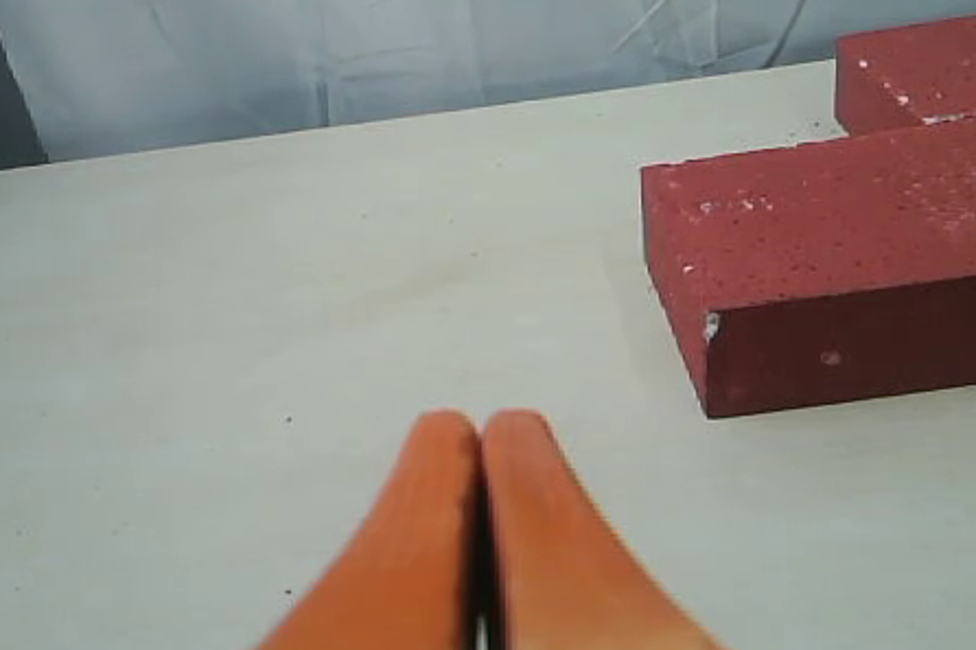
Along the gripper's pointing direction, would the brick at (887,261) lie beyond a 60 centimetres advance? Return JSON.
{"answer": false}

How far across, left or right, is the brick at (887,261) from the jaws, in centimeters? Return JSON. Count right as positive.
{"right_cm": 15.3}

